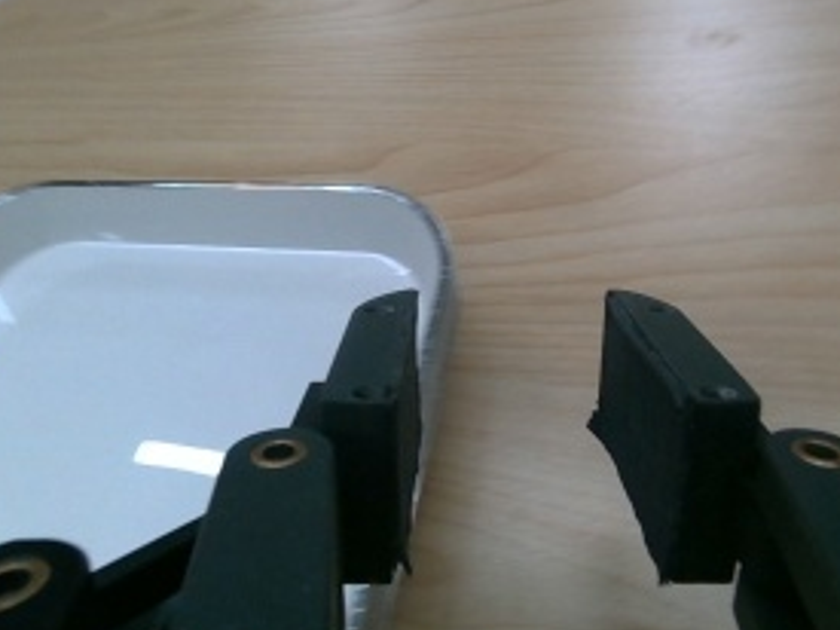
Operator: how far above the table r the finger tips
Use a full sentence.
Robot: To bring its tips level with the table, the hand must descend 5 cm.
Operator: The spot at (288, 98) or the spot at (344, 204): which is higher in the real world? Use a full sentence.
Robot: The one that's higher is the spot at (344, 204).
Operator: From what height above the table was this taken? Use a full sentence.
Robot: The lens's height over the table is 14 cm.
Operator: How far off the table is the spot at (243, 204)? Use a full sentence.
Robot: Relative to the table, the height of the spot at (243, 204) is 2 cm.
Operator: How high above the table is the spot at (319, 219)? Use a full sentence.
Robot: Measured up from the table, the spot at (319, 219) is at 2 cm.
